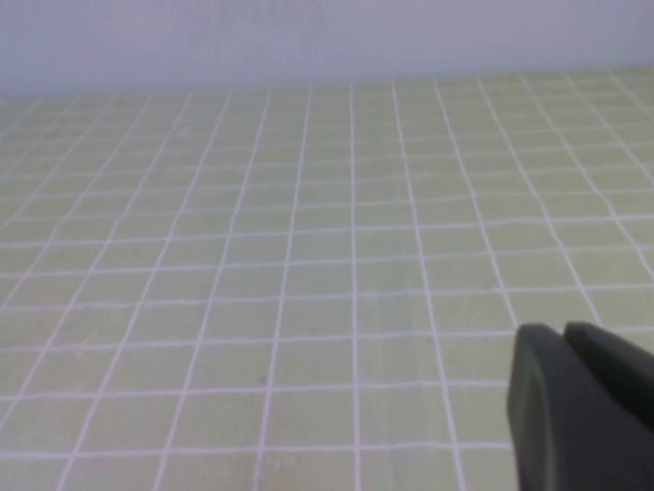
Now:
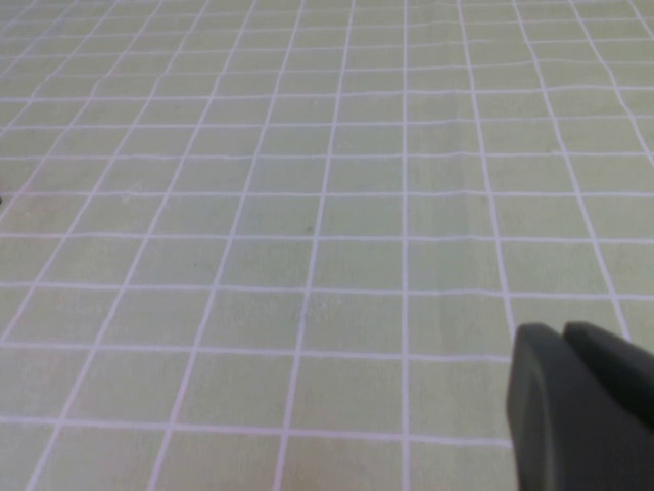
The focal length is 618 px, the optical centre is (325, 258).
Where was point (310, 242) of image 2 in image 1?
[263, 395]
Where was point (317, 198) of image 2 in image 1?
[270, 345]
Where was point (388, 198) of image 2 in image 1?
[339, 343]
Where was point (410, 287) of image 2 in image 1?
[362, 442]
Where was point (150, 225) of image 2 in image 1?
[103, 382]
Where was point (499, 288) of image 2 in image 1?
[448, 440]
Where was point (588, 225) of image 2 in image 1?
hidden
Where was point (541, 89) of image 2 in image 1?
[478, 223]
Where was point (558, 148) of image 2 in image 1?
[497, 285]
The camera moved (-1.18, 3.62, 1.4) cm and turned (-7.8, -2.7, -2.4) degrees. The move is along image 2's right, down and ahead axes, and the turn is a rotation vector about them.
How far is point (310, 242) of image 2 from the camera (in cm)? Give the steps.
Match in image 1: (263, 395)
Lens distortion: small
With the camera's turn undone = (263, 395) rotated by (7.8, 2.7, 2.4) degrees = (289, 306)
Disparity in y = 306 - 242 = 64 px
Pixels from centre = 306 - 258 = 48 px
Depth = (focal length * move down - pixels from centre * move ahead) / disparity = (618 * 3.62 - 48 * 1.4) / 64 = (2237.16 - 67.2) / 64 = 2169.96 / 64 = 33.9 cm
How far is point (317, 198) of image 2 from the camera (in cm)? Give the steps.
Match in image 1: (270, 345)
Lens distortion: small
With the camera's turn undone = (270, 345) rotated by (7.8, 2.7, 2.4) degrees = (298, 258)
Disparity in y = 258 - 198 = 60 px
Pixels from centre = 258 - 258 = 0 px
Depth = (focal length * move down - pixels from centre * move ahead) / disparity = (618 * 3.62 - 0 * 1.4) / 60 = (2237.16 - 0) / 60 = 2237.16 / 60 = 37.3 cm
